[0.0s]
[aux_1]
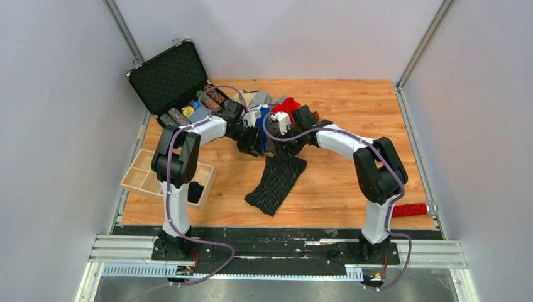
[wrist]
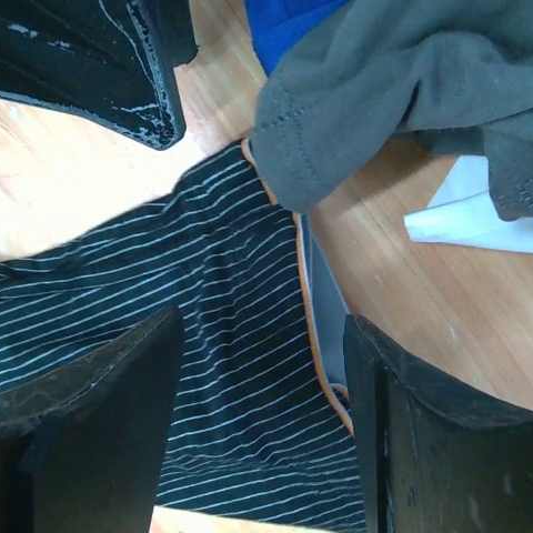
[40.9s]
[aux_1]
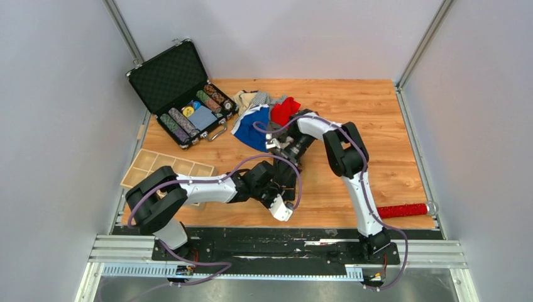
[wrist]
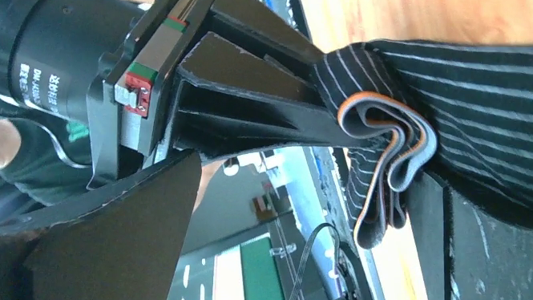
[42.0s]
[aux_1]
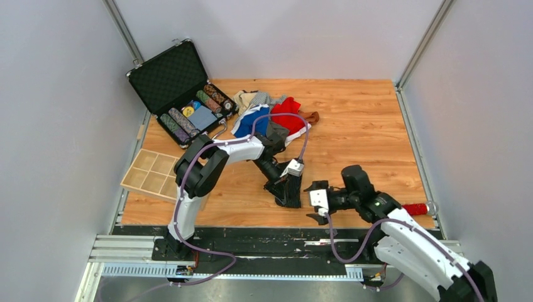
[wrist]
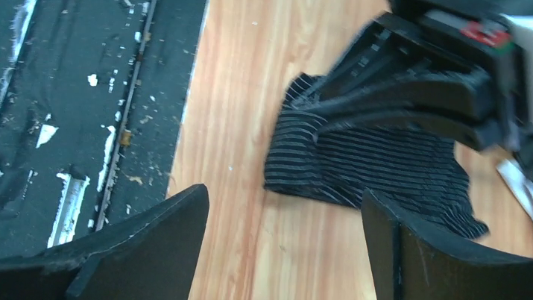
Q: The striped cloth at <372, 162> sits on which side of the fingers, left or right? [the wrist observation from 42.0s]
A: right
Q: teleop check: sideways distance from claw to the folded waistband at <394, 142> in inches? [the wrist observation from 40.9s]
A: right by 1.4
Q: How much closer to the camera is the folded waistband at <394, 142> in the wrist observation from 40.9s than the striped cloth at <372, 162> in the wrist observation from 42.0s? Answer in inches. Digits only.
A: 5.7
